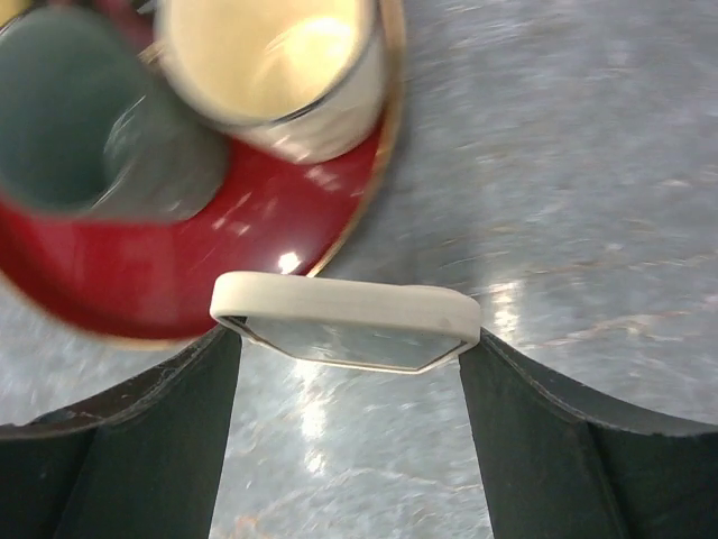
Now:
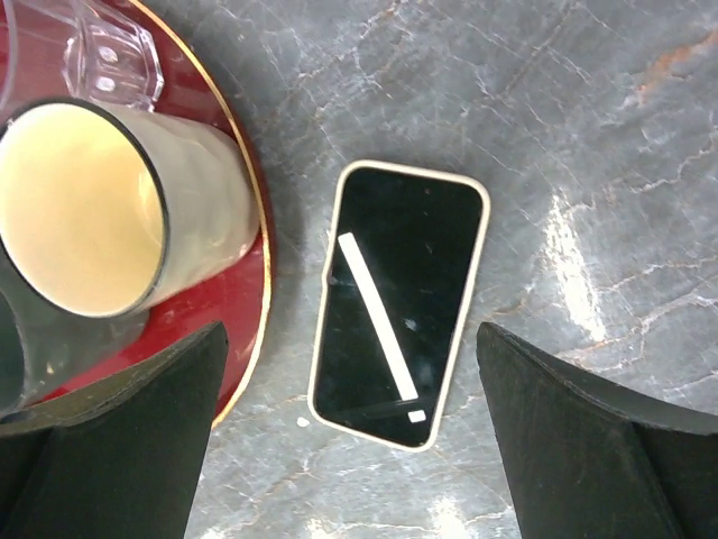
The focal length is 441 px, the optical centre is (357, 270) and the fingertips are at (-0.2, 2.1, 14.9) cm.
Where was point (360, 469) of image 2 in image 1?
[389, 407]
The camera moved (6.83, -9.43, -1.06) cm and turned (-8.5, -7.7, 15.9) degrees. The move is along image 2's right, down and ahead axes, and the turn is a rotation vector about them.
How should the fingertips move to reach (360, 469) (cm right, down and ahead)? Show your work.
In image 1: (389, 407)
Lens distortion: small
Corrected for the turn = (389, 407) rotated by (8.5, 7.7, -15.9) degrees = (474, 319)
Shift in y = 319 − 469 = -150 px
Pixels from centre = 319 − 270 = 49 px
Depth = (focal length × move down − pixels from centre × move ahead) ÷ shift = (441 × (-9.43) − 49 × (-1.06)) ÷ (-150) = (-4158.63 − (-51.94)) ÷ (-150) = -4106.69 ÷ (-150) = 27.4 cm
Right of the camera = (x − centre x) × depth ÷ focal length = (360 − 357) × 27.4 ÷ 441 = 0.2 cm
Down from the camera = (y − centre y) × depth ÷ focal length = (469 − 270) × 27.4 ÷ 441 = 12.4 cm
From the fingertips = (right, down, depth) − fingertips = (0.2, 12.4, 27.4) − (-0.2, 2.1, 14.9) = (0.4, 10.3, 12.5) cm
Between the fingers? no
